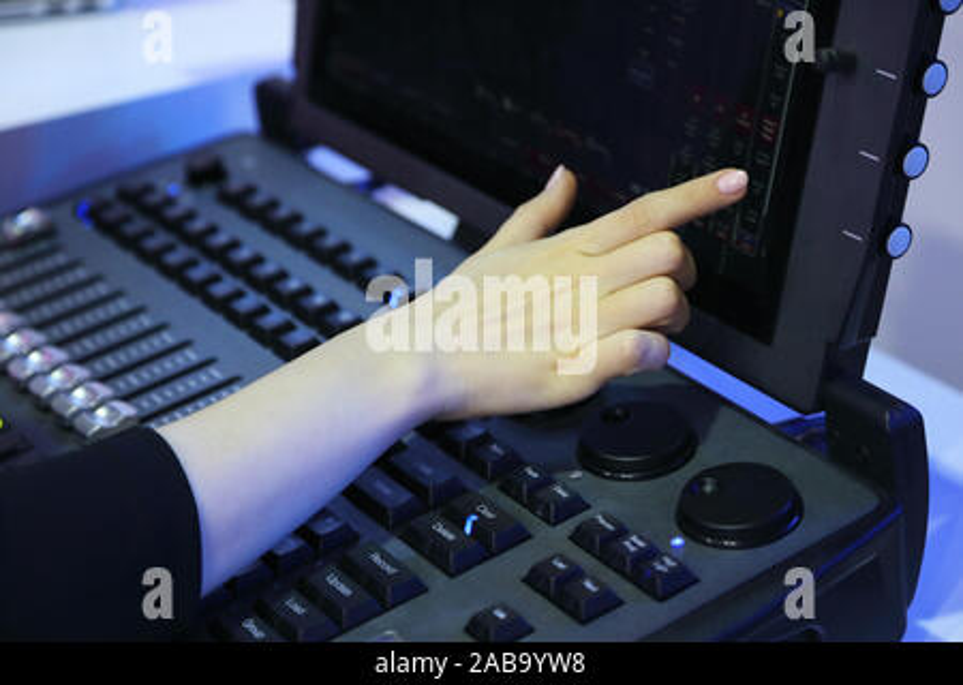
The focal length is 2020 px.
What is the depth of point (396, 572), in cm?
64.9
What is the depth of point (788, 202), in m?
0.679
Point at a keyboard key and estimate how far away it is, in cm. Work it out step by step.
Location: (444, 544)
Edge pixels: (409, 525), (480, 561)
Span in pixels = sqrt((480 - 409)^2 + (561 - 525)^2) = 80 px
Real span: about 2.6 cm
Distance from the camera = focal length * real span / span in pixels = 2020 * 2.6 / 80 = 65.7 cm
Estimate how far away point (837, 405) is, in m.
0.683
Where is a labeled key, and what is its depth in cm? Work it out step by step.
Location: (381, 574)
Edge pixels: (347, 553), (416, 596)
Span in pixels = sqrt((416 - 347)^2 + (596 - 553)^2) = 81 px
Real span: about 2.6 cm
Distance from the camera = focal length * real span / span in pixels = 2020 * 2.6 / 81 = 64.8 cm
